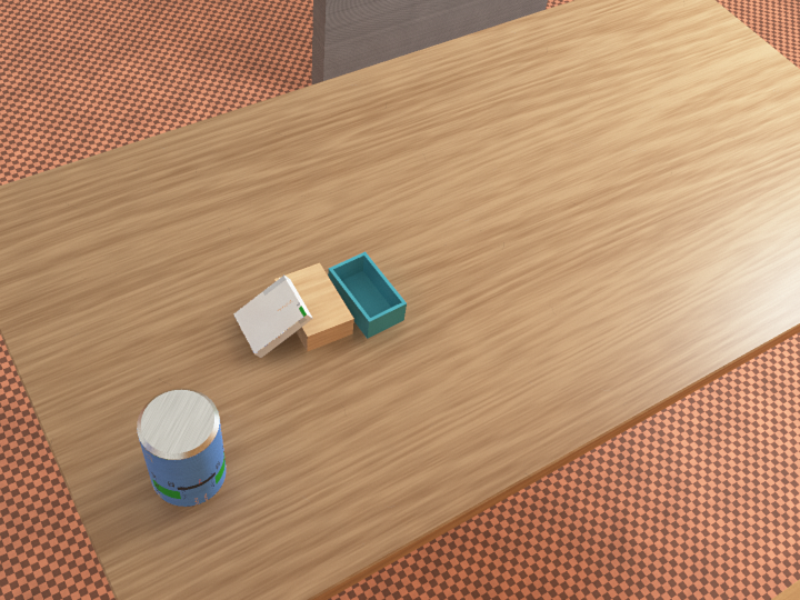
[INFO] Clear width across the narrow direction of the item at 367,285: 43 millimeters
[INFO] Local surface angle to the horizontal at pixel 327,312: 0°
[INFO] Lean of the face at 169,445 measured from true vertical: 90°
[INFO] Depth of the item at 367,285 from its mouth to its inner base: 30 millimeters
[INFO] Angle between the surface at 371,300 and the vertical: 90°
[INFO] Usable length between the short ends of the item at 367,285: 79 millimeters
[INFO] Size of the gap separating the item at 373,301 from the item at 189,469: 212 millimeters
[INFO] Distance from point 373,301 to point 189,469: 321 millimeters
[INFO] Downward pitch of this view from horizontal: 53°
